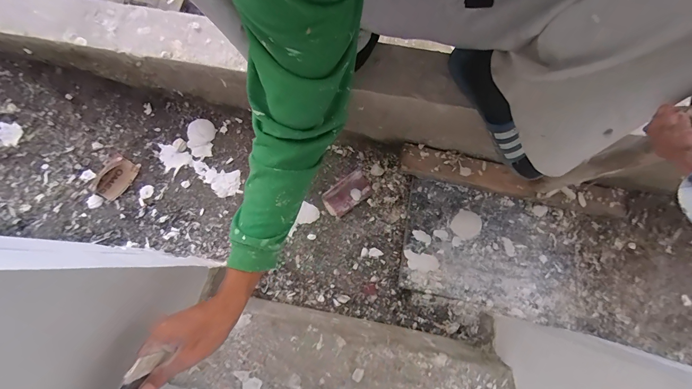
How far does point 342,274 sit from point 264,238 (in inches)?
15.85

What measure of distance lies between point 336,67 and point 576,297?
2.557ft

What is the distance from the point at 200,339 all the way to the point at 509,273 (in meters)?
0.671

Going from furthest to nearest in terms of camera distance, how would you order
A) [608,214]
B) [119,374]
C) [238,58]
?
1. [608,214]
2. [238,58]
3. [119,374]

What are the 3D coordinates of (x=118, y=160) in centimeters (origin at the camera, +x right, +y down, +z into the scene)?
(-56.2, -8.5, 78.2)

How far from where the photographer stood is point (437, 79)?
0.603 metres

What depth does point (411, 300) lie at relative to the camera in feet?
2.418

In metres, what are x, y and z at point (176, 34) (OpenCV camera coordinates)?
(-0.346, -0.326, 0.646)

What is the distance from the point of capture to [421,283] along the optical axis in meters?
0.717

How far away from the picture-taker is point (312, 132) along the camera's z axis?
0.392m

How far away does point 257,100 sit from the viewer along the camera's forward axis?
0.371 meters

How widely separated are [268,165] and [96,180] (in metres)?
0.624

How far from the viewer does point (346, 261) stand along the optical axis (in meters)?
0.781

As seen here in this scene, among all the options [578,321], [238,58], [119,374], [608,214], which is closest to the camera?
[119,374]

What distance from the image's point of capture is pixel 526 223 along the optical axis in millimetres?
791

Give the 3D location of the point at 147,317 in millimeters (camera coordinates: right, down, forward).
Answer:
(-272, 169, 434)

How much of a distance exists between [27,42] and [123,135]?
247 millimetres

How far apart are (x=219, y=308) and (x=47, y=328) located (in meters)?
0.217

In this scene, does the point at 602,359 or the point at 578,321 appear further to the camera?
the point at 578,321

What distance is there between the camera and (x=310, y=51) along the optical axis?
0.289 meters

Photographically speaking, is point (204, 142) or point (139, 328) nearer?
point (139, 328)

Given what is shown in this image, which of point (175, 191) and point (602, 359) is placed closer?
point (602, 359)

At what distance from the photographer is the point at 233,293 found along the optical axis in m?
0.395
